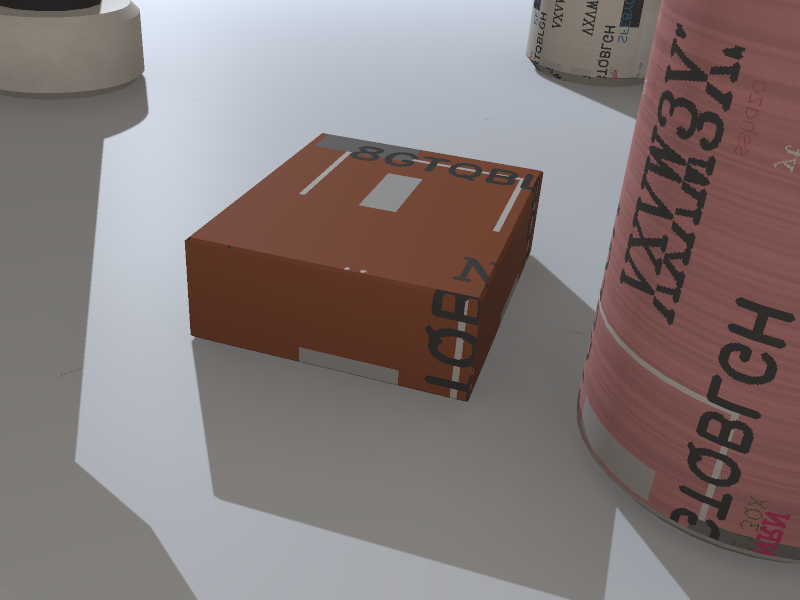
Along the viewing direction, how far away is the box located at (368,262)? Give it in millimeters.
200 mm

Calculate the distance from pixel (136,451) to the box located at (368,262). Give it in millimeters.
66 mm

I'm checking: pixel (199,178) further than 500 mm from the camera?
no

Who's closer to the camera, pixel (719,349) or pixel (238,165)?
pixel (719,349)

Distance from camera to pixel (379,156) minus distance to pixel (670,282): what is it? Give it in millimeters.
110 mm

Range to pixel (412,305)? Give it in millimeters.
194 mm

